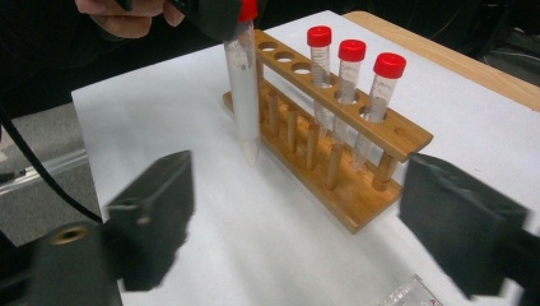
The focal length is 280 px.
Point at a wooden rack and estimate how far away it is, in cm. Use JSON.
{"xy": [357, 194], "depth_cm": 26.0}
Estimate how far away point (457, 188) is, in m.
0.07
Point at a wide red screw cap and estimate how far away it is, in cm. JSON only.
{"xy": [352, 54], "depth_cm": 21.4}
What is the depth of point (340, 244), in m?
0.24
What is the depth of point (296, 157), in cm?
29.4
